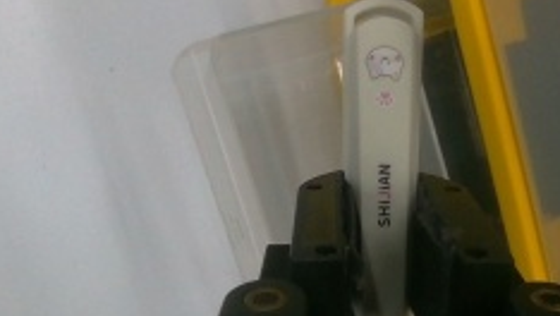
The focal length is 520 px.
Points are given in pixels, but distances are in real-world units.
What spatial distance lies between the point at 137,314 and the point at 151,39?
0.133 m

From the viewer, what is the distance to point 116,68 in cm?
25.7

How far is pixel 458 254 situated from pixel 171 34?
219 millimetres

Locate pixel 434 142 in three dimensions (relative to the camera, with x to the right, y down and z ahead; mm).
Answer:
(57, -6, 187)

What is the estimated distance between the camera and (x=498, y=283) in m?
0.072

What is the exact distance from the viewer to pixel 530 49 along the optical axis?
155 mm

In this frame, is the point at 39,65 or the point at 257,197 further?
the point at 39,65

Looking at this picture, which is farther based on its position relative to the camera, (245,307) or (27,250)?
(27,250)

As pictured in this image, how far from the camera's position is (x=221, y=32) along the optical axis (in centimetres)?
26.9

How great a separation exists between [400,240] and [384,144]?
19 millimetres

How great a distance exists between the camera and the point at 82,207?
252mm

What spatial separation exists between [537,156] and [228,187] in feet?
0.329

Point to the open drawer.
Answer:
(264,120)

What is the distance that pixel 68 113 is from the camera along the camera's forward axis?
252 millimetres

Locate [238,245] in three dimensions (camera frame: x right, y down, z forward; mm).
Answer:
(-13, 29, 171)

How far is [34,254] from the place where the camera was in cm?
24.6

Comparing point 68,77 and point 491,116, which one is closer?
point 491,116

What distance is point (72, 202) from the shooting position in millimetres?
251
